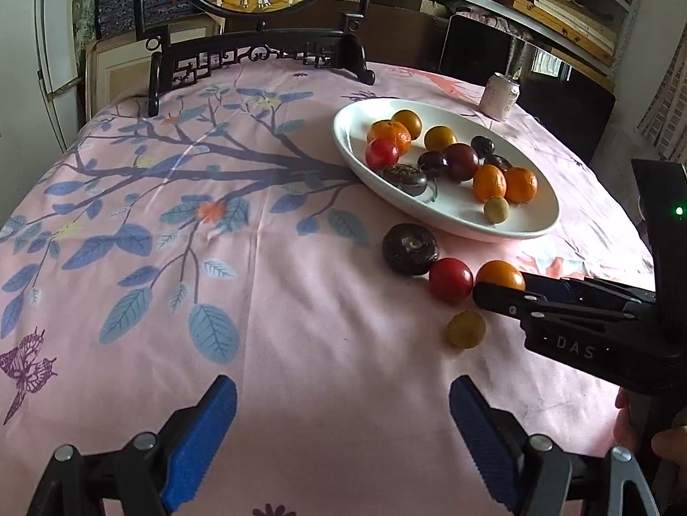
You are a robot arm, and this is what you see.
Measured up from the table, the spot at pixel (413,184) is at 1 inch.
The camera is 6 inches above the table.
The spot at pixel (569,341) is 3 inches above the table.
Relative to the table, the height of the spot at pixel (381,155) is 1 inch.
